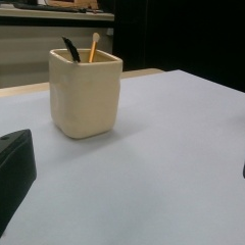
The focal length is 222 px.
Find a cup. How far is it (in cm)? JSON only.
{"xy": [85, 94], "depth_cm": 27.8}
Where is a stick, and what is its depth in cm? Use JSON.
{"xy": [93, 47], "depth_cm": 33.6}
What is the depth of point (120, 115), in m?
0.40
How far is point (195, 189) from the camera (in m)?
0.26
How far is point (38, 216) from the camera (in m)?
0.20
